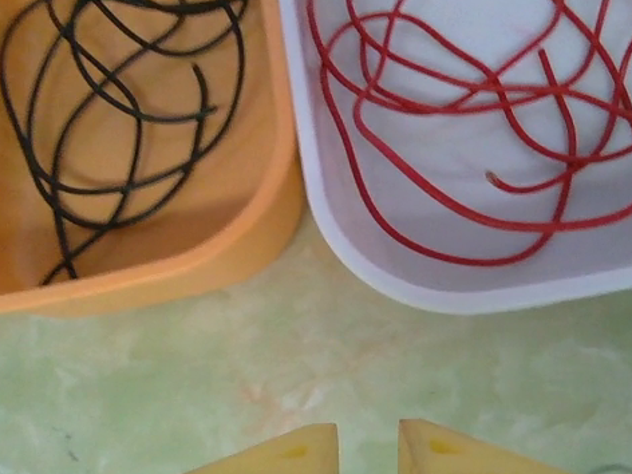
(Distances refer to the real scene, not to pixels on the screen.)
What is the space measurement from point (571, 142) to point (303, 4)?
0.128m

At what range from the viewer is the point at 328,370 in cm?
21.4

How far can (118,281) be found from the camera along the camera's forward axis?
0.172 meters

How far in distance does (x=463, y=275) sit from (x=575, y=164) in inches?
2.66

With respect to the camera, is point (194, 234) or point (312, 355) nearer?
point (312, 355)

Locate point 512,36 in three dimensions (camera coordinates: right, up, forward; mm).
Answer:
(94, 96, 242)

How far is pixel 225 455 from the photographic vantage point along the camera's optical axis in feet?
0.694

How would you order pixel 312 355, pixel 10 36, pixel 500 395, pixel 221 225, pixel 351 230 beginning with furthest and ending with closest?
pixel 10 36 → pixel 221 225 → pixel 312 355 → pixel 500 395 → pixel 351 230

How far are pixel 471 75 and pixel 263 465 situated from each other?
0.212 meters

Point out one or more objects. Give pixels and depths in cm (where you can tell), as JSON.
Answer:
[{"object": "orange bin", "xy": [277, 149], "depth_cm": 17.6}, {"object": "black cable", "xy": [129, 82]}, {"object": "tabletop", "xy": [330, 350], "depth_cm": 21.6}, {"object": "red cable", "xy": [502, 97]}, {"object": "white bin", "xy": [529, 295], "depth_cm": 14.4}]

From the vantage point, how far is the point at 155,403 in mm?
225

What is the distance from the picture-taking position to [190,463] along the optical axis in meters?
0.213

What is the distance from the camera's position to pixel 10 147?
270 millimetres

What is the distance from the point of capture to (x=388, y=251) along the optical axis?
0.691 feet

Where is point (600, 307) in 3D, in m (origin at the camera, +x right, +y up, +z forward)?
(0.114, -0.028, 0.199)

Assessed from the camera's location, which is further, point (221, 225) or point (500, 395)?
point (221, 225)

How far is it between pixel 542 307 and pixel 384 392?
0.238 ft

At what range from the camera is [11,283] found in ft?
0.797
